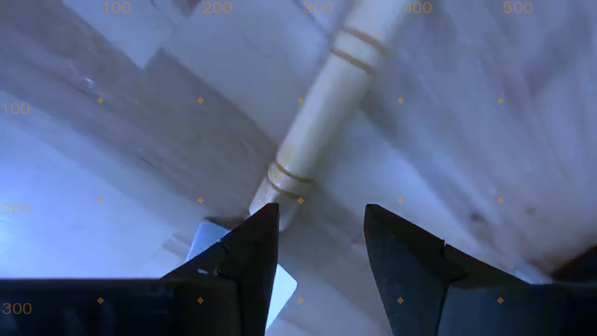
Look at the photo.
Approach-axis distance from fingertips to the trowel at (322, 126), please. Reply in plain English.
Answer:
Still 0.013 m.
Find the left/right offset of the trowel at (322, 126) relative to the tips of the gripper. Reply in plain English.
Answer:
Should be 0.002 m left.
